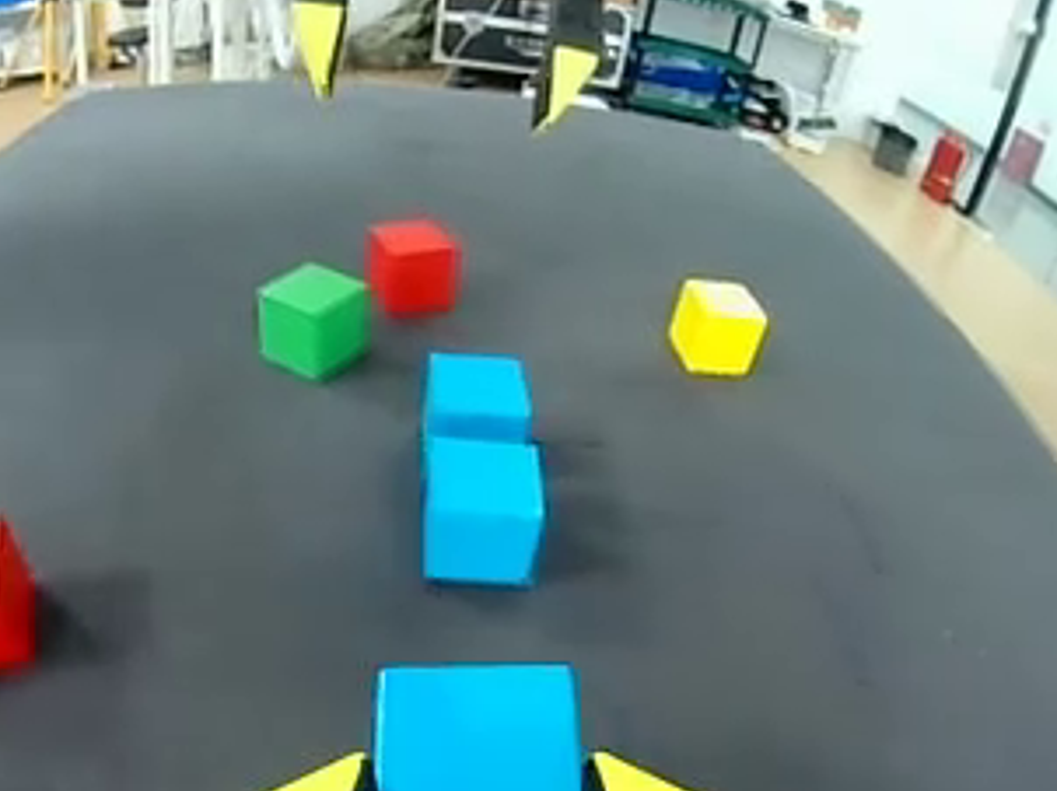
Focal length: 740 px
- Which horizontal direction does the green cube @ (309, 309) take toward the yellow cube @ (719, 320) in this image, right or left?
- Right
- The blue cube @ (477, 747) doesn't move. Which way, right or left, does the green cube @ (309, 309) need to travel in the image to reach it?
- Right
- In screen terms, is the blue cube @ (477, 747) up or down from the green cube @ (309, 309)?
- Down
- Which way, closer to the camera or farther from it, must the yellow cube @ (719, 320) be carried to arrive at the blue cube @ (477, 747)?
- Closer
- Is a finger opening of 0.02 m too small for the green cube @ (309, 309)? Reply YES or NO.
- YES
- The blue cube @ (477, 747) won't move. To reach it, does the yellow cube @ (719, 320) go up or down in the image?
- Down
